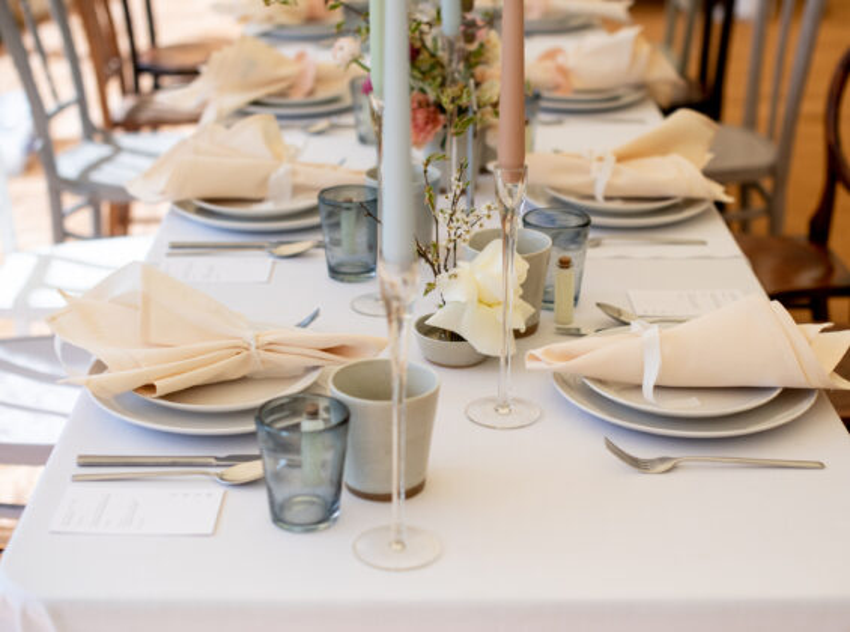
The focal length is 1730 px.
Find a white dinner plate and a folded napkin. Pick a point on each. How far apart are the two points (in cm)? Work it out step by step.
White dinner plate: at (688, 428), depth: about 173.6 cm
Folded napkin: at (187, 339), depth: about 184.1 cm
Difference in the image plane: about 52.4 cm
Depth difference = 184.1 - 173.6 = 10.5 cm
Straight-line distance = sqrt(difference in the image plane^2 + depth difference^2) = sqrt(52.4^2 + 10.5^2) = 53.4 cm
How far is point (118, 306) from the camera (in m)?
1.87
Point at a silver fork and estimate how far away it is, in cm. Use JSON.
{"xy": [713, 459], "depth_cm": 167.3}
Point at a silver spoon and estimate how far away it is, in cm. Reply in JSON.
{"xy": [218, 476], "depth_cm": 164.2}
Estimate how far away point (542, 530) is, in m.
1.57
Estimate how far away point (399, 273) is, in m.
1.43
